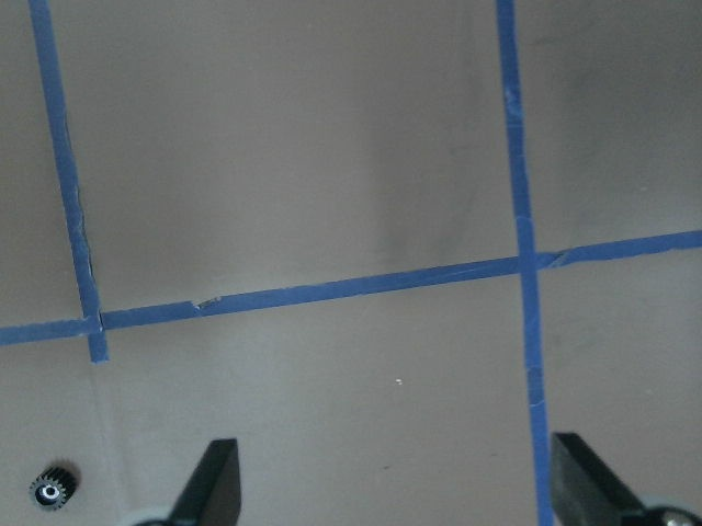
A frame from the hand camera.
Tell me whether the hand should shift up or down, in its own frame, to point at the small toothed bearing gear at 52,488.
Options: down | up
down
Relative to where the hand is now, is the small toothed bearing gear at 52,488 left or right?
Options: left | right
left
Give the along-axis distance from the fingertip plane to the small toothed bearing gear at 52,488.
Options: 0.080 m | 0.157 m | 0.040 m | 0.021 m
0.157 m
